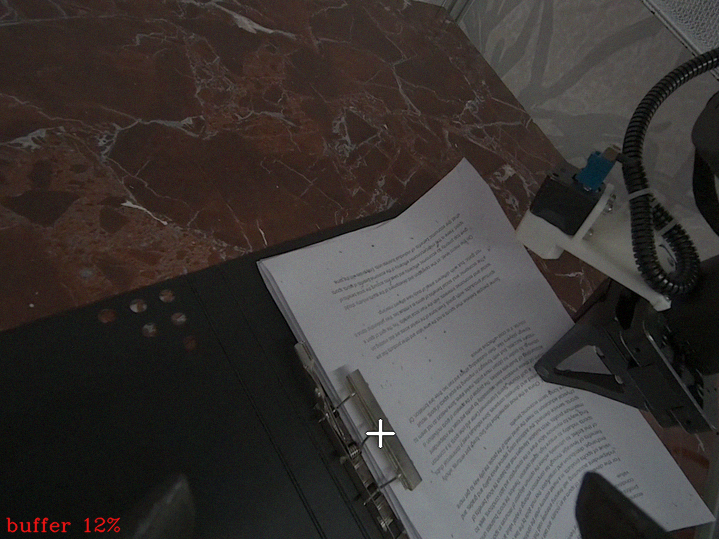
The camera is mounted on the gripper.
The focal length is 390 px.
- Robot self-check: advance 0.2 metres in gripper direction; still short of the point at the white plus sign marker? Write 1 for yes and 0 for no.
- 0
